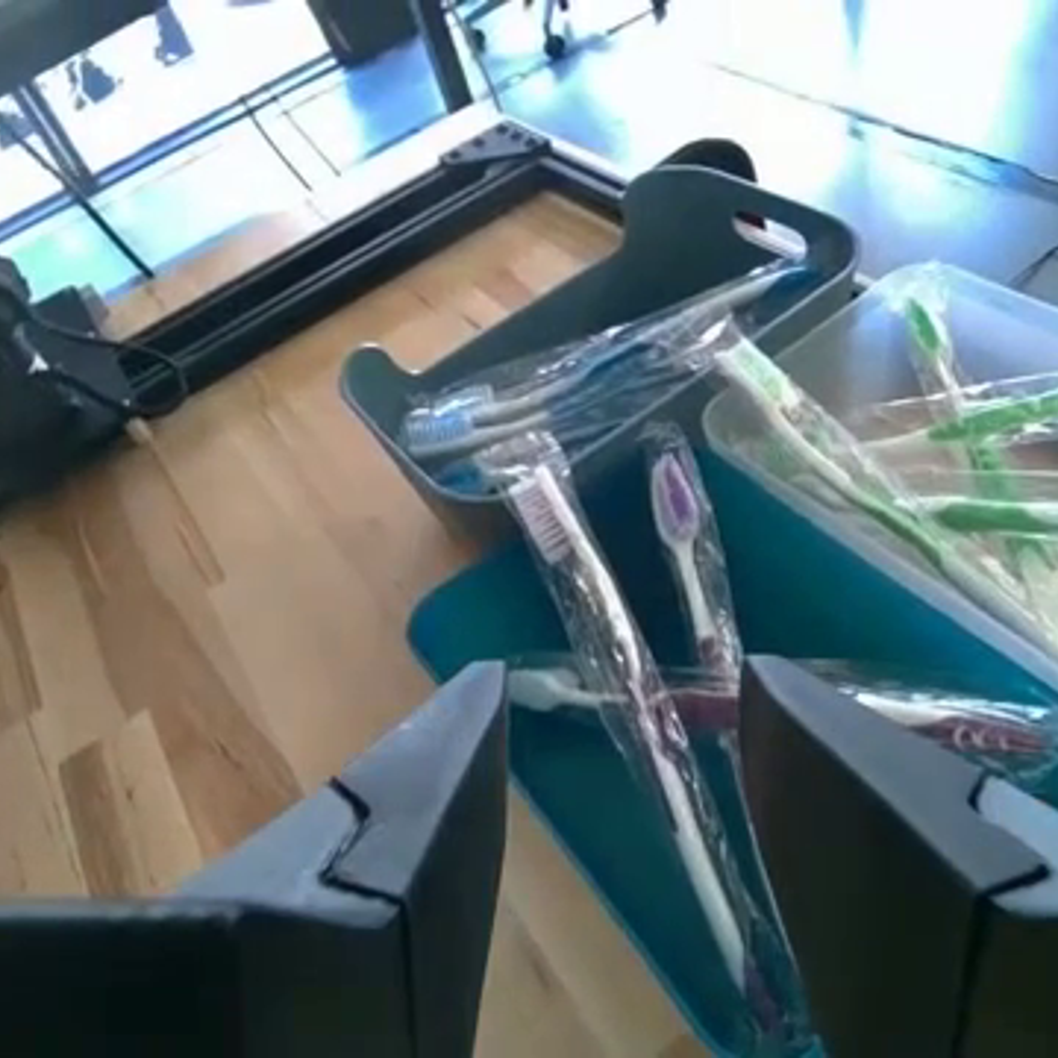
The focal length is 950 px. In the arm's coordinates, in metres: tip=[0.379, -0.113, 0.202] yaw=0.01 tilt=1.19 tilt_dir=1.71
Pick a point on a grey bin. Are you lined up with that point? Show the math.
Grey bin: pixel (683, 251)
Spot straight below the gripper: below the image
Offset right in the image ≈ 0.011 m
Offset up in the image ≈ 0.368 m
Image right, in the arm's axes = (cos(yaw), sin(yaw)) = (cos(0.01), sin(0.01)) = (1.000, 0.010)
Image up, in the arm's axes = (-sin(yaw), cos(yaw)) = (-0.010, 1.000)
Move = offset right × image right + offset up × image up = 0.011 × (1.000, 0.010) + 0.368 × (-0.010, 1.000) = (0.007, 0.368) m
Target = tip + move = (0.379, -0.113) + (0.007, 0.368) = (0.386, 0.255) m
Length of the move = √(0.007² + 0.368²) = 0.368 m
Lined up (within 0.02 m)? 0.368 ≥ 0.02, so no
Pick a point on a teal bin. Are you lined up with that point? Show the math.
Teal bin: pixel (827, 606)
Spot straight below the gripper: below the image
Offset right in the image ≈ 0.031 m
Offset up in the image ≈ 0.136 m
Image right, in the arm's axes = (cos(yaw), sin(yaw)) = (cos(0.01), sin(0.01)) = (1.000, 0.010)
Image up, in the arm's axes = (-sin(yaw), cos(yaw)) = (-0.010, 1.000)
Move = offset right × image right + offset up × image up = 0.031 × (1.000, 0.010) + 0.136 × (-0.010, 1.000) = (0.030, 0.136) m
Target = tip + move = (0.379, -0.113) + (0.030, 0.136) = (0.409, 0.023) m
Length of the move = √(0.030² + 0.136²) = 0.139 m
Lined up (within 0.02 m)? 0.139 ≥ 0.02, so no
